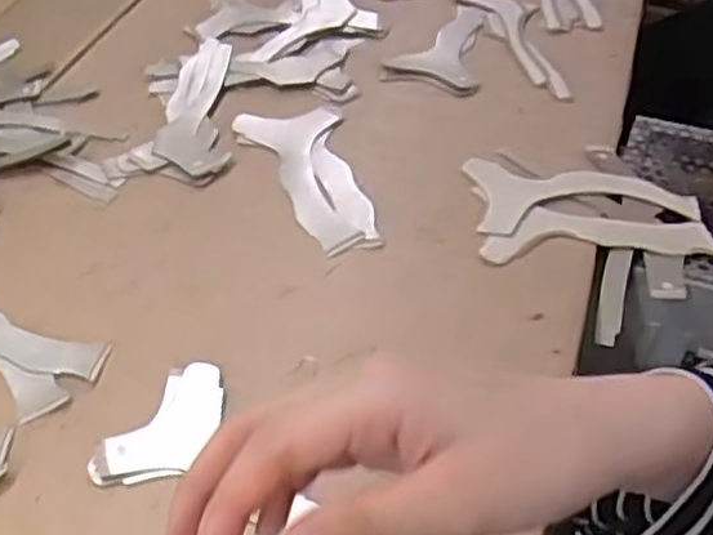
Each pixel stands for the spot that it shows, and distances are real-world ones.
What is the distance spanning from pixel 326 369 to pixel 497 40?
43.3 centimetres

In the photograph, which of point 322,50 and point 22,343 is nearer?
point 22,343

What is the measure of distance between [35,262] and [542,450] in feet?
1.56

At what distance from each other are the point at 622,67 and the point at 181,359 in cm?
50.2

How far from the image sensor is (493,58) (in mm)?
808

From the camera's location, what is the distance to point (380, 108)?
759 millimetres

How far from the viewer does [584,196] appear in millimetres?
666

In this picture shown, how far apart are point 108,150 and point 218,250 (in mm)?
163

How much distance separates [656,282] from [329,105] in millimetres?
316

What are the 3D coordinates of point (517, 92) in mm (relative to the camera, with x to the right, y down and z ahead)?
(144, -158, 773)

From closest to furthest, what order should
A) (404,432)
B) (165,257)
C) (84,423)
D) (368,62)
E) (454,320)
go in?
(404,432)
(84,423)
(454,320)
(165,257)
(368,62)

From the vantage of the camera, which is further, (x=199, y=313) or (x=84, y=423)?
(x=199, y=313)

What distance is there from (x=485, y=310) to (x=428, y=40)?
0.38m

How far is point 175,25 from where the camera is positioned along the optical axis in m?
0.87

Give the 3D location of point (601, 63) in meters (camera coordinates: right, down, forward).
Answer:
(0.228, -0.191, 0.811)

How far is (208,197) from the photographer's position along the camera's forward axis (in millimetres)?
674

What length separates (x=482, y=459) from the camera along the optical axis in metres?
0.25

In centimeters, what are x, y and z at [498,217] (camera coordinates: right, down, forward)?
(10.7, -3.8, 65.0)

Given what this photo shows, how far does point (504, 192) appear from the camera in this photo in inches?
26.39

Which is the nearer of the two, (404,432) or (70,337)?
(404,432)

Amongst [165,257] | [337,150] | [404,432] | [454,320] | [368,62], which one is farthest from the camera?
[368,62]

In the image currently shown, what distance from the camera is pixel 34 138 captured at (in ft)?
2.36

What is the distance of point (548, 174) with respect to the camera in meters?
0.68
